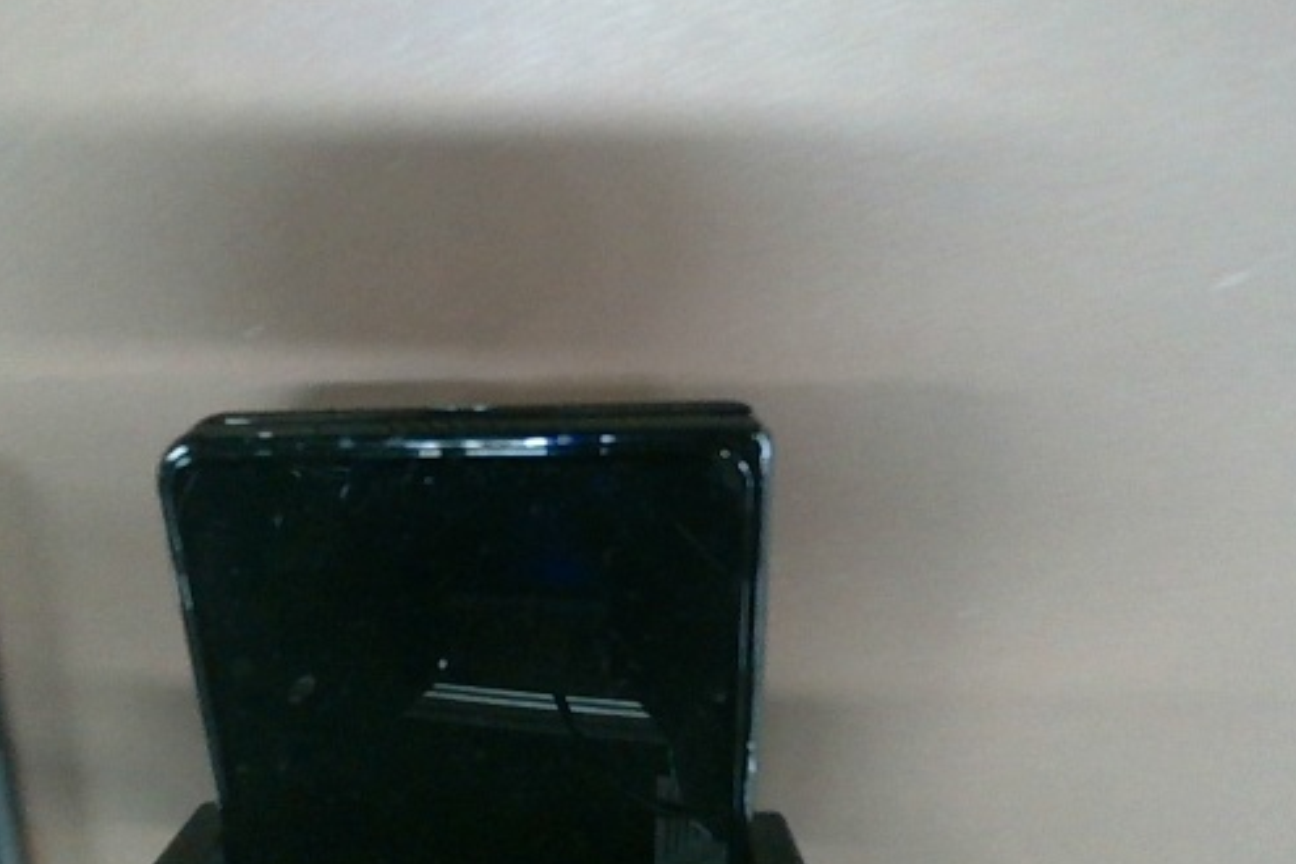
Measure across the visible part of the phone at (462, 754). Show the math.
Actual size ≈ 7.1 cm
Endpoints: (213, 754), (750, 754)
Apparent size = 750 - 213 = 537 px
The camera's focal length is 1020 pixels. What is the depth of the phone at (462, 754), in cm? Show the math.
Distance from the camera = focal length · actual size / apparent size = 1020 · 7.1 / 537 = 13.5 cm
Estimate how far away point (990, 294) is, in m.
0.144
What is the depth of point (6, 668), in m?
0.167
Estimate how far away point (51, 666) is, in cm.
16.7
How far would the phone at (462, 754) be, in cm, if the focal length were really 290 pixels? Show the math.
Distance from the camera = focal length · actual size / apparent size = 290 · 7.1 / 537 = 3.8 cm
